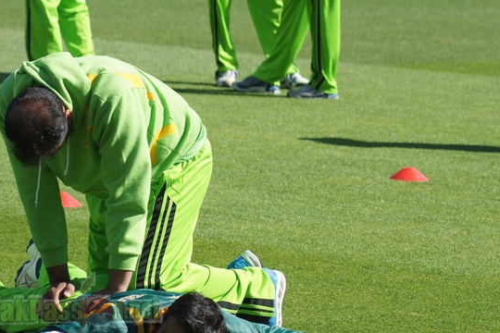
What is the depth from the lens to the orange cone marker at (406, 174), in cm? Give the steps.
Opposite edges: (389, 177), (428, 179)
Physical span parallel to the image plane: about 27.4 cm
Span in pixels = sqrt((428 - 389)^2 + (179 - 177)^2) = 39 px
Focal length: about 2050 px
Depth = focal length * physical span / span in pixels = 2050 * 27.4 / 39 = 1440.3 cm
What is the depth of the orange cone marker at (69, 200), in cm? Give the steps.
Opposite edges: (60, 191), (80, 207)
Physical span parallel to the image plane: about 16.0 cm
Span in pixels = sqrt((80 - 60)^2 + (207 - 191)^2) = 26 px
Depth = focal length * physical span / span in pixels = 2050 * 16.0 / 26 = 1261.5 cm
